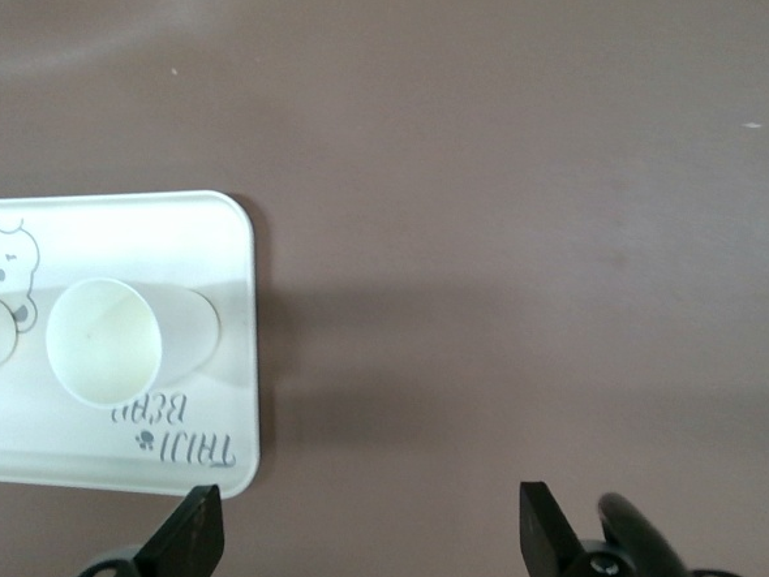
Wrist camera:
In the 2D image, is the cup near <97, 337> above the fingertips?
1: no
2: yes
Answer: 2
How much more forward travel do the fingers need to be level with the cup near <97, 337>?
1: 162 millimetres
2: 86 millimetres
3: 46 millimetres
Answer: 1
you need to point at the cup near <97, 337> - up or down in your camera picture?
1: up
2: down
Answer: 1
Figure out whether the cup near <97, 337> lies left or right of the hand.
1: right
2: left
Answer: 2
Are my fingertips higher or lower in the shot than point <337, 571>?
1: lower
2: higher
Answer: 2
